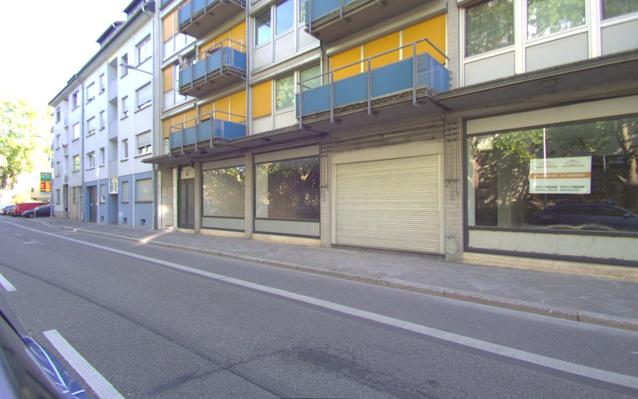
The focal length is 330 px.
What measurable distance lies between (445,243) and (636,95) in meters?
4.41

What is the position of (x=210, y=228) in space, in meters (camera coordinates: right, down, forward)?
(-4.72, 1.34, 15.06)

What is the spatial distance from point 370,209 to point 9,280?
8.42m

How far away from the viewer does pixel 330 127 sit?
9620mm

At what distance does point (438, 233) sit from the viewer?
27.1 ft

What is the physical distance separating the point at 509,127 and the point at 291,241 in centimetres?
734

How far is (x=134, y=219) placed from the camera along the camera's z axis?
21007 millimetres

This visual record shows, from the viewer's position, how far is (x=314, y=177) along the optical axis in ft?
71.9

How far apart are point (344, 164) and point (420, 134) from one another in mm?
2499

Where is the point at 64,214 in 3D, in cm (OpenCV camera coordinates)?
(-2562, 163, 3406)

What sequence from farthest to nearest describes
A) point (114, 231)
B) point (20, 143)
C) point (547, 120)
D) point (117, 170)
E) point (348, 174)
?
point (20, 143) > point (117, 170) > point (114, 231) > point (348, 174) > point (547, 120)

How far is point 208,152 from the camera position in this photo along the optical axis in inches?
556

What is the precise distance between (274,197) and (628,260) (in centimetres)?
1558

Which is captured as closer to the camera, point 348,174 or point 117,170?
point 348,174

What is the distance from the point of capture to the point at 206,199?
16.0m

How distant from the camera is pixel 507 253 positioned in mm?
7223

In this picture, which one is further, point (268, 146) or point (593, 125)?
point (268, 146)

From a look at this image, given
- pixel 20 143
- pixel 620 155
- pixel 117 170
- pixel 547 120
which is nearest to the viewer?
pixel 547 120

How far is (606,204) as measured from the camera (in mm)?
16595

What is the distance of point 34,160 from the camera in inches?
2950

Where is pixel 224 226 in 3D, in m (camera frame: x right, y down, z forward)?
(-3.91, 1.21, 14.41)

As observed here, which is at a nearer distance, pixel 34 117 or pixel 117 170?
pixel 117 170

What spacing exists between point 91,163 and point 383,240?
29155 mm
